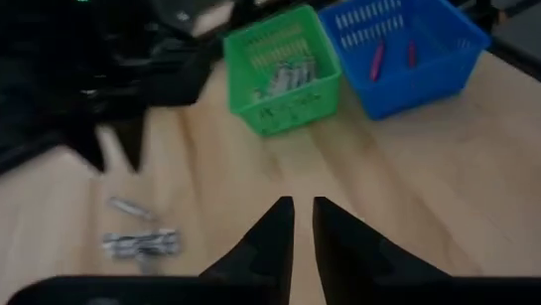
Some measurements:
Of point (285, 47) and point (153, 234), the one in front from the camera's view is point (153, 234).
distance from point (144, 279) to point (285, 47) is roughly 16 inches
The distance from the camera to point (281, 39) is 16 inches.
